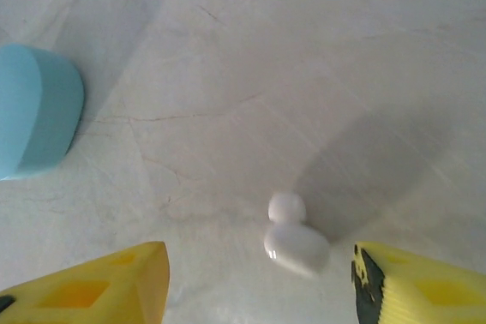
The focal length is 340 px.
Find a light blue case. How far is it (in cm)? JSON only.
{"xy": [33, 93], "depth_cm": 13.0}
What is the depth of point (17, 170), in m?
0.14
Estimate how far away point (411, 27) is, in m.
0.10
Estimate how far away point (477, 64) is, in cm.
9.7
